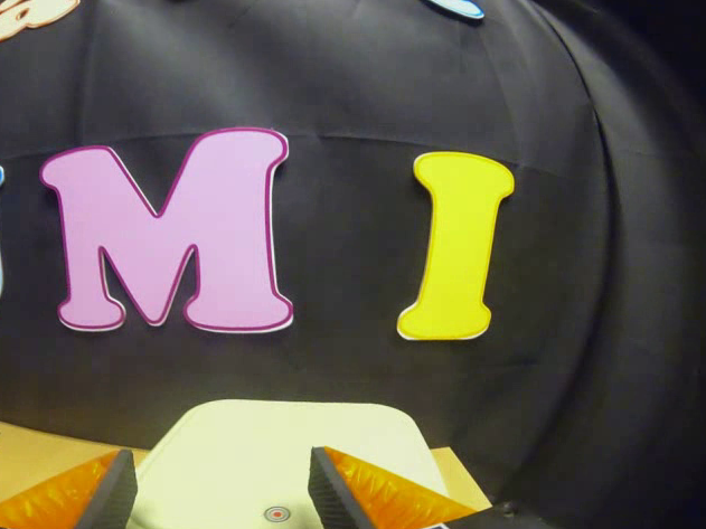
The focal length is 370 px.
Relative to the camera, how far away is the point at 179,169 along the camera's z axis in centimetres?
39.6

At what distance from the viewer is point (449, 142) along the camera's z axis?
0.454 meters

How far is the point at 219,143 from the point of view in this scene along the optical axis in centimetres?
40.0

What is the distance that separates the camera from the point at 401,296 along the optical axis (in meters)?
0.486

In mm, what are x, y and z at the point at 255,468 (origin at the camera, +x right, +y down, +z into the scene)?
(-53, 150, 193)

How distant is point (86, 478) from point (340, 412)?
237mm

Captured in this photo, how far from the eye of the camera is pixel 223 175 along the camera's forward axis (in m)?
0.407

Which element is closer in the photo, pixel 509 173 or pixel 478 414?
pixel 509 173

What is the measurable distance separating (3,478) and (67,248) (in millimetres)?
497

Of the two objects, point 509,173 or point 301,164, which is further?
point 509,173

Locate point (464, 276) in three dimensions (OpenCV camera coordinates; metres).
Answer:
(0.162, 0.015, 0.495)

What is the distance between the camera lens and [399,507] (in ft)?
0.297

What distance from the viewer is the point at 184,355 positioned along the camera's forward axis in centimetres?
44.7

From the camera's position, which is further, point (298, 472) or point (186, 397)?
point (186, 397)

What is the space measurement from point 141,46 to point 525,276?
26.89 inches

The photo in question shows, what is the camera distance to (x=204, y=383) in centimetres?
46.5

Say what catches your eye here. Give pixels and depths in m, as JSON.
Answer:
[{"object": "bin lid", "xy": [273, 461], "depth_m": 0.205}]

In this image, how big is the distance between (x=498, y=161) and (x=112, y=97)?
1.788ft
